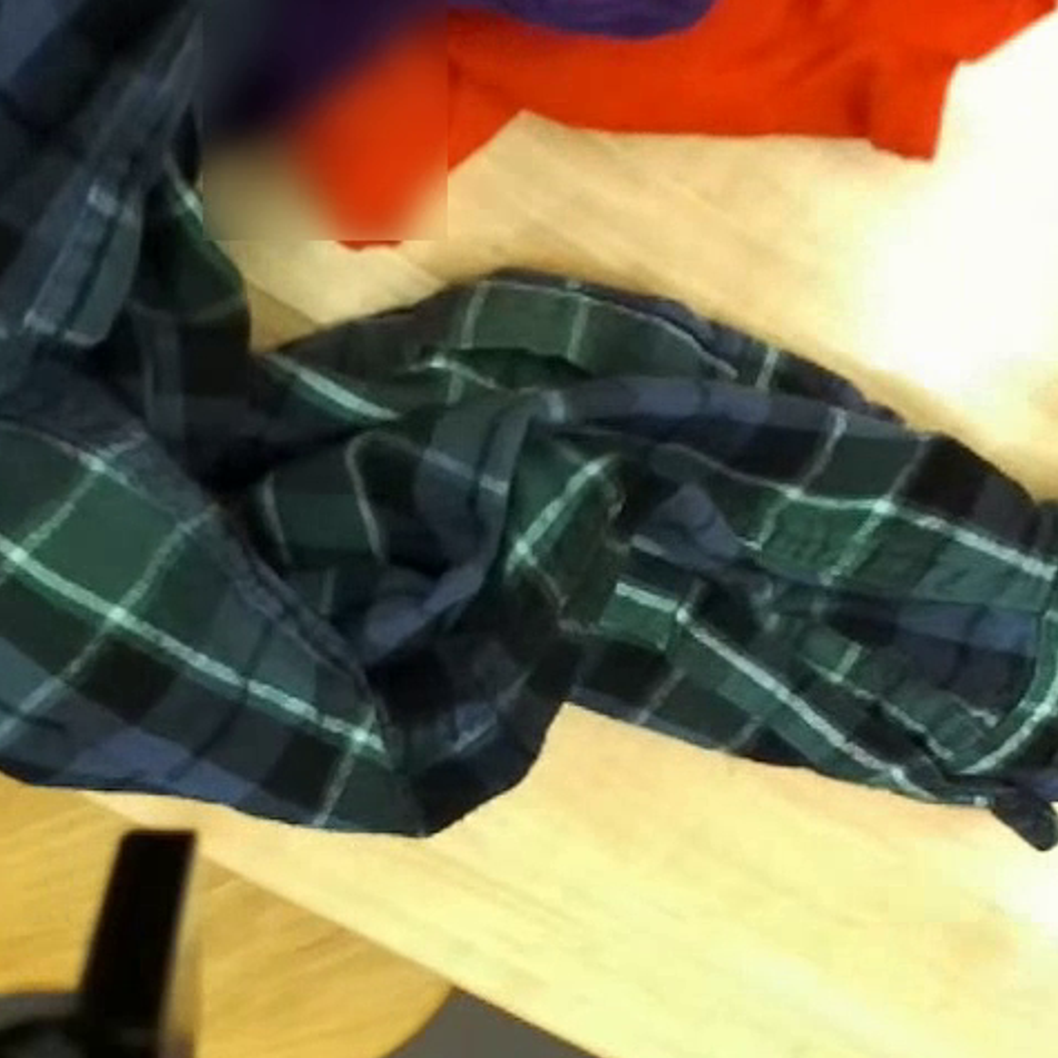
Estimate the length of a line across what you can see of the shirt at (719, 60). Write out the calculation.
Real size ≈ 17.6 cm
Opposite edges: (300, 123), (1044, 12)
Size in the image = √((1044 - 300)² + (123 - 12)²) = 752 px
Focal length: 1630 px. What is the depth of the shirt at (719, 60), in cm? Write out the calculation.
Distance = focal length · real size / size in the image = 1630 · 17.6 / 752 = 38.1 cm
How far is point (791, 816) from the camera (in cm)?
50.9
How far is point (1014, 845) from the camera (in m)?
0.510
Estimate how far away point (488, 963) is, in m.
0.521
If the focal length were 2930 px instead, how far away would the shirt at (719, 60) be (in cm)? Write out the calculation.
Distance = focal length · real size / size in the image = 2930 · 17.6 / 752 = 68.6 cm
